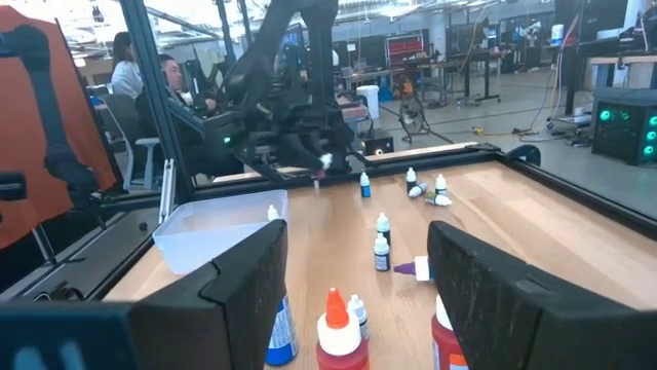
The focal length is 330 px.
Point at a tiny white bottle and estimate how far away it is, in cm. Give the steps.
Position in the image: (382, 250)
Endpoints: (381, 233), (381, 270)
Span in the image = 270 − 233 = 37 px
Real span ≈ 4.7 cm
Distance from the camera = focal length × real span / span in the image = 330 × 4.7 / 37 = 41.9 cm
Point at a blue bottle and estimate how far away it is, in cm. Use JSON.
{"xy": [281, 349], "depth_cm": 29.7}
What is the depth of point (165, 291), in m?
0.063
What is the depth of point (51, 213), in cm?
234.2
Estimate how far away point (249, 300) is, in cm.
7.3
